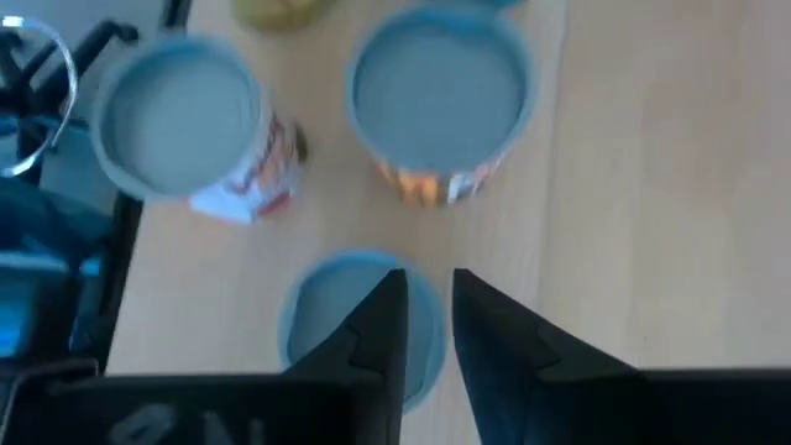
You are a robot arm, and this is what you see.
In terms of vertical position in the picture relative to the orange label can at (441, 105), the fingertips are further down.
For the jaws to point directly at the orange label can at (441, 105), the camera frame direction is up.
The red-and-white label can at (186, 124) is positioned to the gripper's left.
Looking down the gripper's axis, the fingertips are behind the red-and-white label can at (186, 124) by 6 centimeters.
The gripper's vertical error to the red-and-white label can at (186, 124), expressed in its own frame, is 4 centimeters up.
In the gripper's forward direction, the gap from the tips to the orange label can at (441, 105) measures 5 centimeters.
